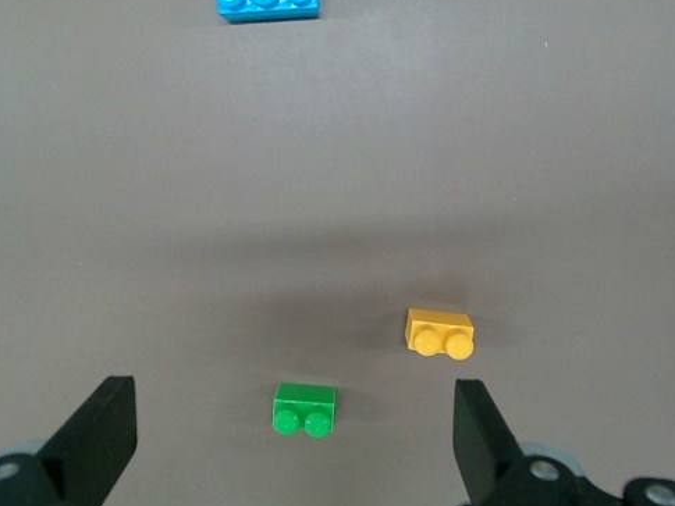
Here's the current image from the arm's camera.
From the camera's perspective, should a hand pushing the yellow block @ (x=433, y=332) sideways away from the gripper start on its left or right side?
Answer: Left
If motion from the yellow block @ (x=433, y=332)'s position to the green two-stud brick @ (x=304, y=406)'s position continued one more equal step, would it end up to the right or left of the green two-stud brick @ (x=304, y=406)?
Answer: Left
